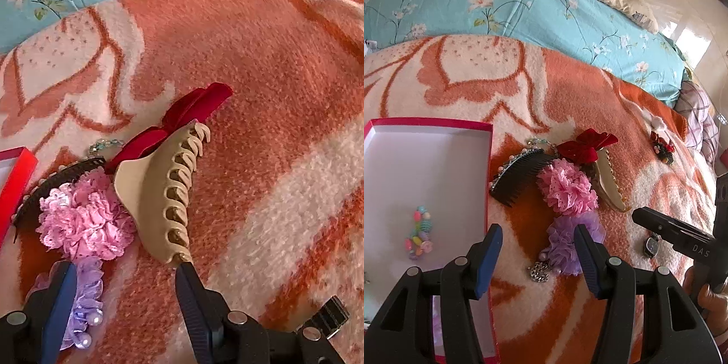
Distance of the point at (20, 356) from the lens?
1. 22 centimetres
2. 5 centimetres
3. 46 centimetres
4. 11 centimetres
2.

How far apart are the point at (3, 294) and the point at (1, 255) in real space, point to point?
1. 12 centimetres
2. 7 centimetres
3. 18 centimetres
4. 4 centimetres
4.

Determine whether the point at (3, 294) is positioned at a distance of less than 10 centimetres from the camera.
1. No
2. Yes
1.

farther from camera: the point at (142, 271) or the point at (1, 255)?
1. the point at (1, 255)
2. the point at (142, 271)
1.

